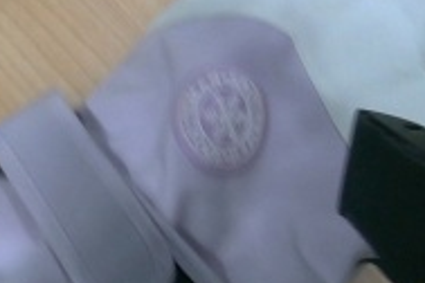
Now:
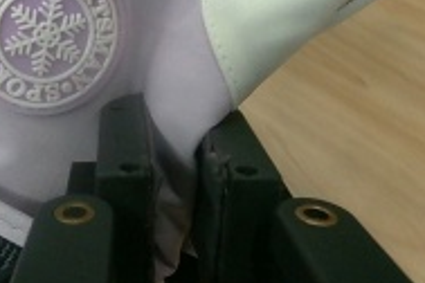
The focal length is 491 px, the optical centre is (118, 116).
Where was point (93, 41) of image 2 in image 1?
moved
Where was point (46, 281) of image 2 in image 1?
on the gripper
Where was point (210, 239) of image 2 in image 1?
on the gripper
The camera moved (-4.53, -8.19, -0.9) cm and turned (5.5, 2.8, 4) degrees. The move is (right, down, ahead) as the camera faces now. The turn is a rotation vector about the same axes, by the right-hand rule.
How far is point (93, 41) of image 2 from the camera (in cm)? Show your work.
Match in image 1: it moved, so can't triangulate
Estimated depth ≈ 9.3 cm
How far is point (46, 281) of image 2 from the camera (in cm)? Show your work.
Match in image 1: it moves with the camera, so can't triangulate
Estimated depth ≈ 5.7 cm
